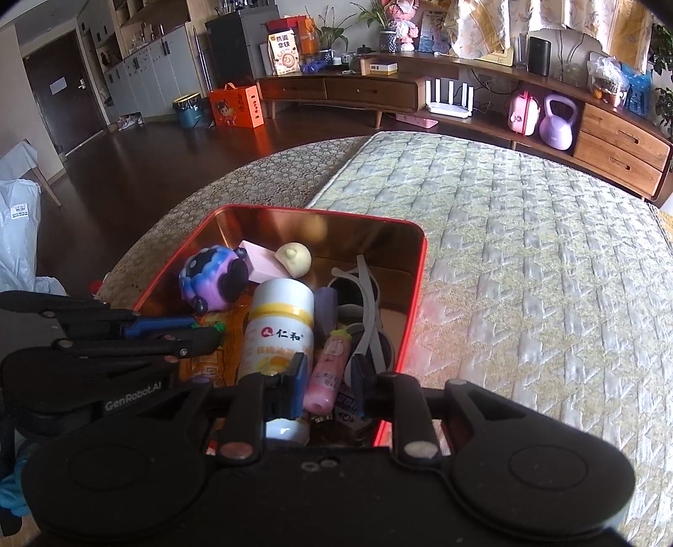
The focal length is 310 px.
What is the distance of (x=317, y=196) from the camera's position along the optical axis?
368 mm

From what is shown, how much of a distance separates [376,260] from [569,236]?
0.24m

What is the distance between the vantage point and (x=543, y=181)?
1.166 feet

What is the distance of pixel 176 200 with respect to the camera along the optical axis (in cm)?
148.1

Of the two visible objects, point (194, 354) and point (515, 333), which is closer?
point (194, 354)

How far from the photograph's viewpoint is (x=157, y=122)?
112.17 inches

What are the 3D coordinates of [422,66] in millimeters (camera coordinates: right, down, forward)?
(494, -1185, 1330)

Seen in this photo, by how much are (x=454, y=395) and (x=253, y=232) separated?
0.24 metres

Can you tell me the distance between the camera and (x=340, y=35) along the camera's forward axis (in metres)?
1.58

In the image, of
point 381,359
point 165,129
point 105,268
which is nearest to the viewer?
point 381,359

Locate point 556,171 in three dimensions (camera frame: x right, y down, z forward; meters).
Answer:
(0.352, -0.179, 0.369)

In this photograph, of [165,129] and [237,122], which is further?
[165,129]

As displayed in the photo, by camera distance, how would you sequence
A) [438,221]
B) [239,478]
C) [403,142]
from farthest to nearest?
[403,142] → [438,221] → [239,478]

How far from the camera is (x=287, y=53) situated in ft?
5.48

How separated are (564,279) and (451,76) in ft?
5.20

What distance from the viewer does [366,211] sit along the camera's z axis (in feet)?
1.11

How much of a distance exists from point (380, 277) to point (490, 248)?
123 mm

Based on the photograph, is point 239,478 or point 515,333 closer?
point 239,478

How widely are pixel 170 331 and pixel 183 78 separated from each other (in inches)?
119.62

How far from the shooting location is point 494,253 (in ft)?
0.90

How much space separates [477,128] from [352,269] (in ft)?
4.96

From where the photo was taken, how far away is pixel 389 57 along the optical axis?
1.33 m

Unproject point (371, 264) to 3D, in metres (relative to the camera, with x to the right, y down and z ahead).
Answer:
(0.035, -0.019, 0.263)
